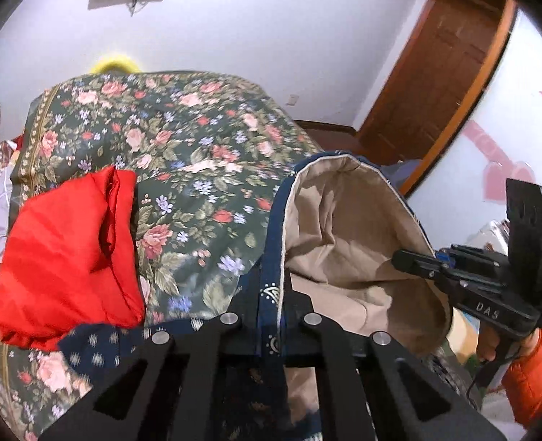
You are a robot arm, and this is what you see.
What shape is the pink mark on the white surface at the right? The pink mark is shaped like a heart.
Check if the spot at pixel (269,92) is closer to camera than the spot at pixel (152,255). No.
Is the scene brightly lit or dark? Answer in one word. Bright
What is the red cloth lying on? The floral bedspread
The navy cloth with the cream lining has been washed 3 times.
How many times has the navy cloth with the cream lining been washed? It has been washed 3 times.
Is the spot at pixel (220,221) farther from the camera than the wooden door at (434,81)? No.
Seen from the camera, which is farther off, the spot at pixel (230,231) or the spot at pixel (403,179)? The spot at pixel (403,179).
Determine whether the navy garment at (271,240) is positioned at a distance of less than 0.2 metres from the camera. Yes.
